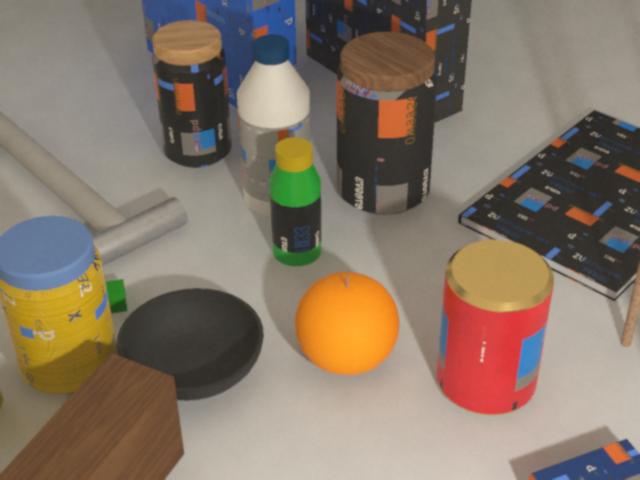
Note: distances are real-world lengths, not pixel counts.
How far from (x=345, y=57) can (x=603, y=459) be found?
390mm

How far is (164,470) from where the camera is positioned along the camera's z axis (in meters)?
0.72

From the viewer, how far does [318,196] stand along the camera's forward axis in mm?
867

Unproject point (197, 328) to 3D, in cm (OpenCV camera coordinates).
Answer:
(-9.6, 6.9, 82.9)

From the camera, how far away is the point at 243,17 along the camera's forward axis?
1.01 metres

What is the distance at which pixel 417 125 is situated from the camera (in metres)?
0.90

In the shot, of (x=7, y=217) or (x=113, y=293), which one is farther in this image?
(x=7, y=217)

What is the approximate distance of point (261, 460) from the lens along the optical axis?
2.417ft

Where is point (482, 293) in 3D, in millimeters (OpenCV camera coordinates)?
(108, 36, 705)

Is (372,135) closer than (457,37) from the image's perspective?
Yes

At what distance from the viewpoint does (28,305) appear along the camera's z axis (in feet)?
2.38

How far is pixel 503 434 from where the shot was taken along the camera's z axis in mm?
753

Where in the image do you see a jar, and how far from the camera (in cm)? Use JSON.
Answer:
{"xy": [385, 122], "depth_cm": 88.4}

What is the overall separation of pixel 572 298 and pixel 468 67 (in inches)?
14.93

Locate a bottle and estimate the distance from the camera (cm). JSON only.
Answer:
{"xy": [269, 115], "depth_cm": 88.6}

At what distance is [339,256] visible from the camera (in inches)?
35.75

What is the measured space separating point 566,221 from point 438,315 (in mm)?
162

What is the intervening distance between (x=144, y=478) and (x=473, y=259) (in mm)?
267

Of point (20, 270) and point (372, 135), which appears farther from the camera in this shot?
point (372, 135)
